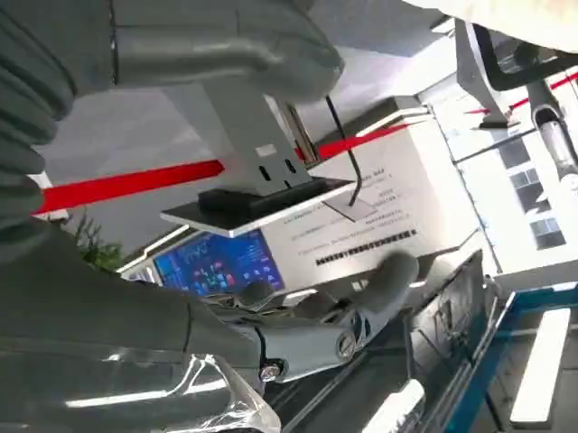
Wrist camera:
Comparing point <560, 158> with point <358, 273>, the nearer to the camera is point <560, 158>.
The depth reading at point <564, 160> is 1.53 m.
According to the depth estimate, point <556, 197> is 5.23 m from the camera.
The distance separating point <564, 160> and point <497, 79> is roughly 1.06 m.
